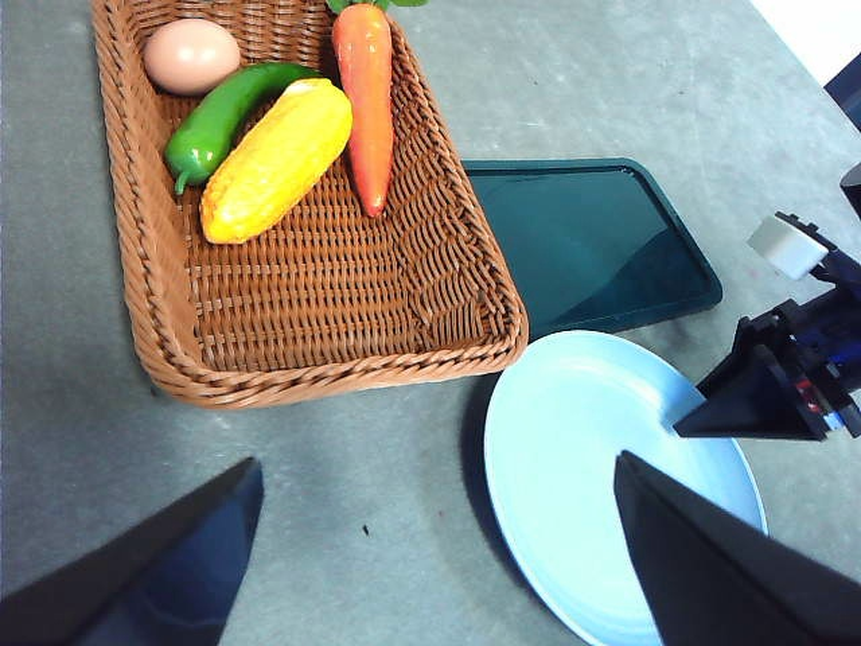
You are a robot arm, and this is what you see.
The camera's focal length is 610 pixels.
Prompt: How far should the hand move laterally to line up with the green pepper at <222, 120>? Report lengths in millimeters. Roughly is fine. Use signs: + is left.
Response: 131

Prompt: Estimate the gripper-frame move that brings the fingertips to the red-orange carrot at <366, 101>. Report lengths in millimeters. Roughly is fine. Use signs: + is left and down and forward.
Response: [50, -67, 325]

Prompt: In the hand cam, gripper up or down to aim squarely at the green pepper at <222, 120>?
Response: up

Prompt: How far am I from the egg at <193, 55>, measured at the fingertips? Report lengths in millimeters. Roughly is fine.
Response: 351

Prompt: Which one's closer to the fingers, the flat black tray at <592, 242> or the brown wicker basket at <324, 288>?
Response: brown wicker basket

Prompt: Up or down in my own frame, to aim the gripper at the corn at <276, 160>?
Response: up

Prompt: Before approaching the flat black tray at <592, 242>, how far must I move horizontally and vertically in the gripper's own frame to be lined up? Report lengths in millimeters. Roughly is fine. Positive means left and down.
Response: [-125, 44]

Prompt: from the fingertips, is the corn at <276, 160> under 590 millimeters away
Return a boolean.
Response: True

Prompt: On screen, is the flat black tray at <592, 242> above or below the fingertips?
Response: Above

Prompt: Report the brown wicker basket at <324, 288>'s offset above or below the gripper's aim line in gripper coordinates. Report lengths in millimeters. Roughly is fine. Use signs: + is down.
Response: 39

